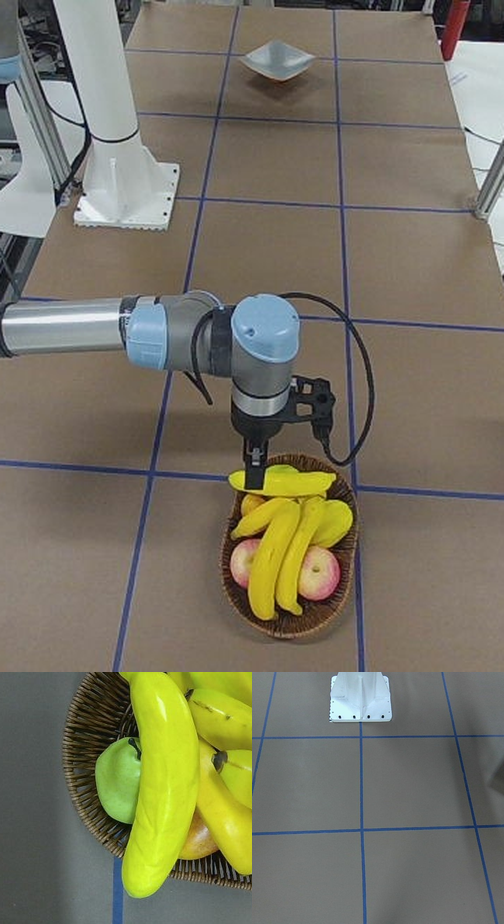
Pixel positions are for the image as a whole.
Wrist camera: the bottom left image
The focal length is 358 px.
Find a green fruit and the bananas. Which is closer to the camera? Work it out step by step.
Green fruit: pixel (116, 791), depth: about 28.2 cm
Bananas: pixel (162, 774), depth: about 24.4 cm
Depths: 24.4 < 28.2
Closer: bananas
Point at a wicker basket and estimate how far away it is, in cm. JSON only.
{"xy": [84, 728], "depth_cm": 31.7}
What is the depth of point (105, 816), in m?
0.326
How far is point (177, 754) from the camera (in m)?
0.243
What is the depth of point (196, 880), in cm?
32.1
